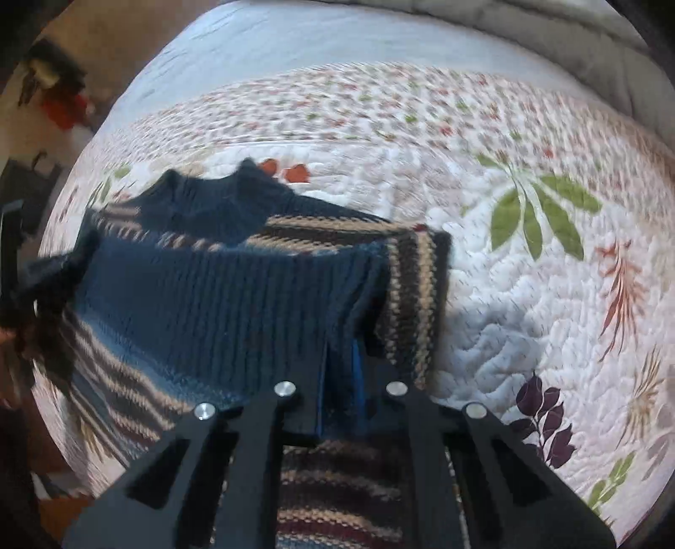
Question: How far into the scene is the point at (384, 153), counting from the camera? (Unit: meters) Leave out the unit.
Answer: 0.197

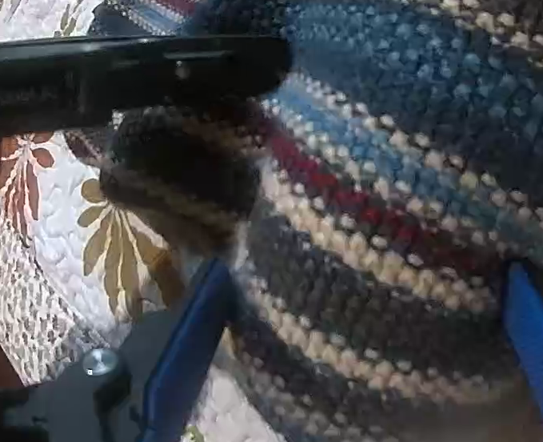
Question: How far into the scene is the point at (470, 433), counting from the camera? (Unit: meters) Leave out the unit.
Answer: 0.130

